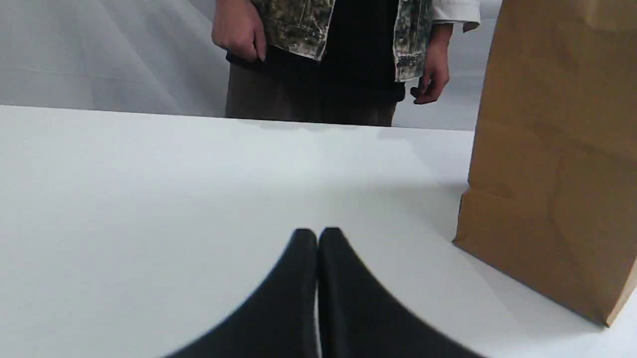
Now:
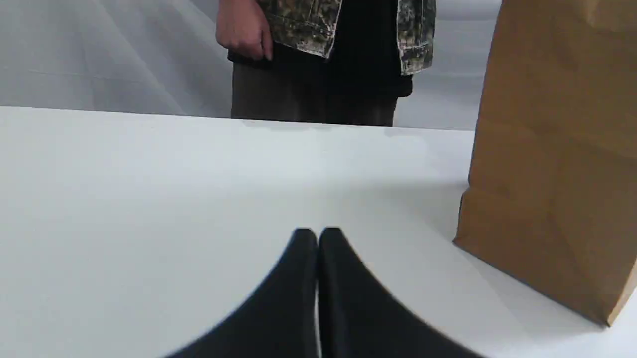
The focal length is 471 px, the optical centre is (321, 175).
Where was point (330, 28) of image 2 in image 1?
[322, 31]
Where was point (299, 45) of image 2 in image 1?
[291, 48]
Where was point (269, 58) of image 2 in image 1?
[263, 59]
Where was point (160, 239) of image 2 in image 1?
[151, 238]
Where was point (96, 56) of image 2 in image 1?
[86, 54]
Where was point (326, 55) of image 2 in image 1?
[318, 58]
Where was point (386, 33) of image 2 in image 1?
[378, 36]
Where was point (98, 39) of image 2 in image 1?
[89, 37]
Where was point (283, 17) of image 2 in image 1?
[276, 19]
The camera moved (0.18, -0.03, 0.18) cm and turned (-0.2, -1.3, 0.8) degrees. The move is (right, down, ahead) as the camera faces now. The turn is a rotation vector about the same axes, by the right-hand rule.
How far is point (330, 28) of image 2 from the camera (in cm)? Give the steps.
Match in image 1: (322, 31)
Lens distortion: small
Corrected for the turn = (322, 31) rotated by (0.2, 1.3, -0.8) degrees = (331, 29)
Shift in x = 331 - 330 = 1 px, too small to triangulate
Depth by eye: about 62.6 cm
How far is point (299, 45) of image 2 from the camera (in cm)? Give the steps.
Match in image 1: (291, 48)
Lens distortion: small
Corrected for the turn = (291, 48) rotated by (0.2, 1.3, -0.8) degrees = (300, 47)
Shift in y = 47 - 45 = 2 px, too small to triangulate
Depth by eye: about 64.4 cm
